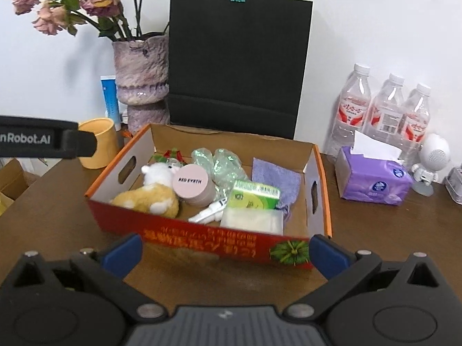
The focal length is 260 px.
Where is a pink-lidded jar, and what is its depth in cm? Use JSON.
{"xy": [192, 184], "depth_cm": 37.0}
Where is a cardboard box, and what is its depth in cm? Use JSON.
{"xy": [309, 219], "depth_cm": 38.0}
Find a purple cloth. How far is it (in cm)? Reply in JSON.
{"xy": [267, 173], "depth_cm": 45.0}
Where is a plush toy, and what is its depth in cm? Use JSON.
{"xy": [156, 197], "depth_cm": 34.2}
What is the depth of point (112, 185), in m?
0.38
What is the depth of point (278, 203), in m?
0.38
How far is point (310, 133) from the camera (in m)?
0.56
